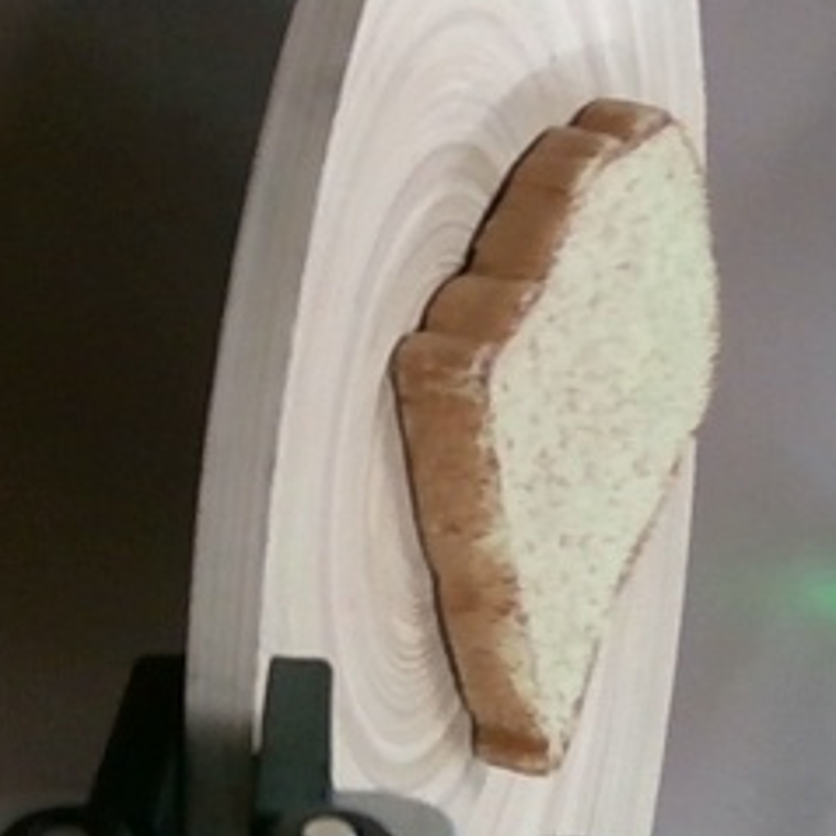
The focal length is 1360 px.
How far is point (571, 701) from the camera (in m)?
0.31
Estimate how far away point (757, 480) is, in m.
0.64
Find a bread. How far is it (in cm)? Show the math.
Pixel: (554, 383)
Opposite edges: (445, 638), (659, 110)
Size in pixels = sqrt((659 - 445)**2 + (638 - 110)**2) = 570 px
Physical size ~ 12.8 cm
Depth = focal length * physical size / size in pixels = 1360 * 12.8 / 570 = 30.5 cm
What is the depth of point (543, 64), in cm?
29.0
